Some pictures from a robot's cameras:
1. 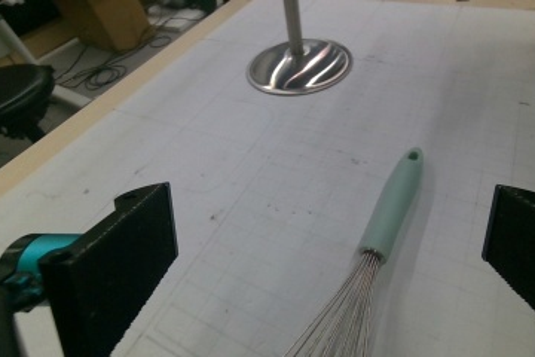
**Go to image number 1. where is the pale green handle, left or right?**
right

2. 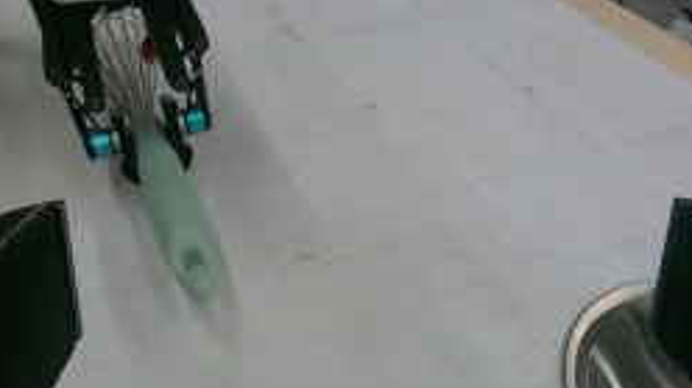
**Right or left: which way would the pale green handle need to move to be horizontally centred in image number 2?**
right

